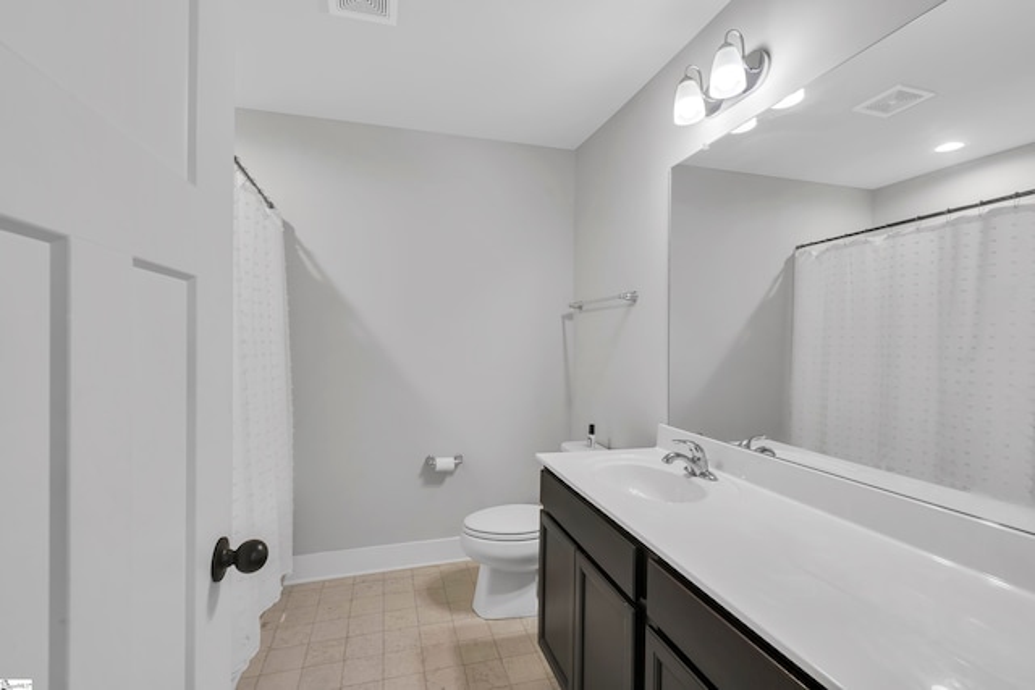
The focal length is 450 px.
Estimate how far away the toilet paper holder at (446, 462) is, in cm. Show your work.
Edge pixels: (424, 463), (463, 462)
Actual size: about 22.1 cm
Apparent size = sqrt((463 - 424)^2 + (463 - 462)^2) = 39 px
Distance from the camera = focal length * actual size / apparent size = 450 * 22.1 / 39 = 255.0 cm
